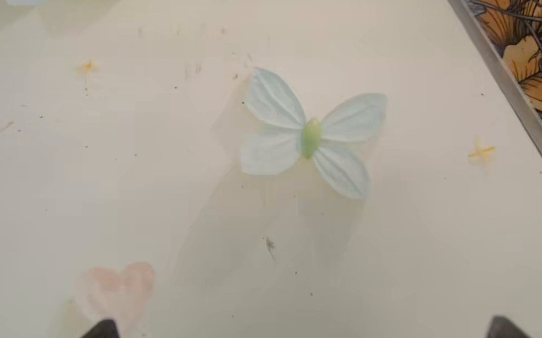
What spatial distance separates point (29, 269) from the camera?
21.1 cm

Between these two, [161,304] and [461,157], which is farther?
[461,157]

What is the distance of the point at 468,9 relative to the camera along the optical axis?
394 millimetres

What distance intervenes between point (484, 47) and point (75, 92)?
0.378 m

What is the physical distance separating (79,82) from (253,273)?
6.84 inches

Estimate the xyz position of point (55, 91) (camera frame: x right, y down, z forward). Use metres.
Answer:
(-0.146, -0.051, 0.262)

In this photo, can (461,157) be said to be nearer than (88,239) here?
No

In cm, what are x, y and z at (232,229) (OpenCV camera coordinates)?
(-2.1, 3.2, 22.7)

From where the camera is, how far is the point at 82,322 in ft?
0.661

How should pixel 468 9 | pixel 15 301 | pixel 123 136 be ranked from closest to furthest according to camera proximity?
pixel 15 301
pixel 123 136
pixel 468 9

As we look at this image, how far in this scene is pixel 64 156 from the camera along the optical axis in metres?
0.240

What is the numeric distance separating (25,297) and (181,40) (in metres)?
0.184

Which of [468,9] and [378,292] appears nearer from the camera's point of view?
[378,292]

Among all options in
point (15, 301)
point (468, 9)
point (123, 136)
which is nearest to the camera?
point (15, 301)

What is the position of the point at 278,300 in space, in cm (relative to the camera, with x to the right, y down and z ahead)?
(0.5, 6.6, 21.3)

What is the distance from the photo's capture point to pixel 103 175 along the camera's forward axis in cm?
23.7

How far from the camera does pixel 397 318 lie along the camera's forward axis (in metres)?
0.213

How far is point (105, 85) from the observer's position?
268mm

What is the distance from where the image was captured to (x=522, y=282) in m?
0.224

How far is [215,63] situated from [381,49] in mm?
140

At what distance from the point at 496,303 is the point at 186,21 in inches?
11.33

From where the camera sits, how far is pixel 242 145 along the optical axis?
0.828ft

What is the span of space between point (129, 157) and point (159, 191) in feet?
0.100
